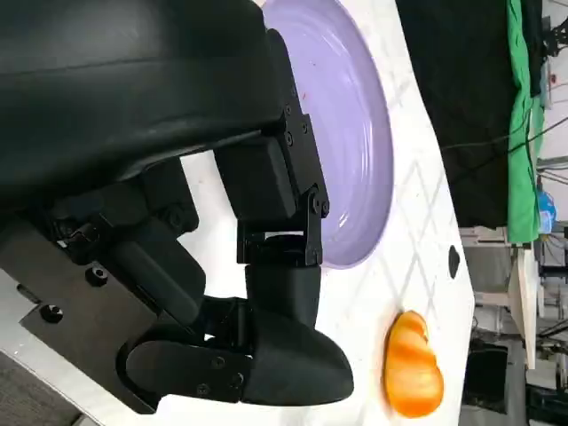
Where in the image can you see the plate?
[355,133]

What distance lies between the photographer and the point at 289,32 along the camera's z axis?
0.26m

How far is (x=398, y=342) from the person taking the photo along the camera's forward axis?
14.81 inches

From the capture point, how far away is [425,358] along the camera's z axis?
0.37m

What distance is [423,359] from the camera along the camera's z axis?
36.5cm

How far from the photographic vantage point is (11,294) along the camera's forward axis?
12.4 centimetres

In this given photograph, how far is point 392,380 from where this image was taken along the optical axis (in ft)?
1.19
